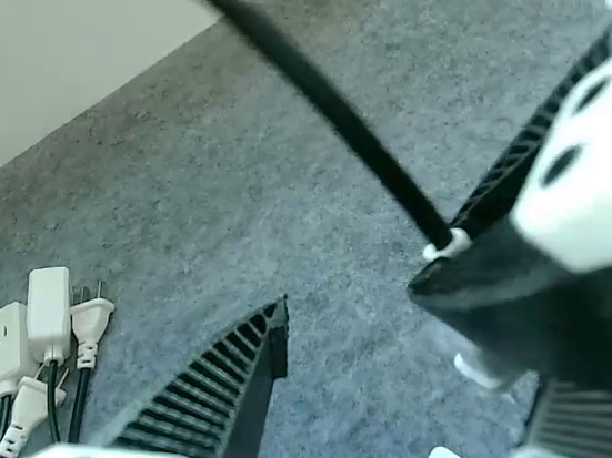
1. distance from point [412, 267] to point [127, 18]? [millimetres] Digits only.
362
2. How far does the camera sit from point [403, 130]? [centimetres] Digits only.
32.3
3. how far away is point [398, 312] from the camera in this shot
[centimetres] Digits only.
24.3
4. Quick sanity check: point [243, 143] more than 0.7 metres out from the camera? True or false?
false
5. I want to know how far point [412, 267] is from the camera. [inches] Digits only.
10.1
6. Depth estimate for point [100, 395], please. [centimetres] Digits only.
27.8
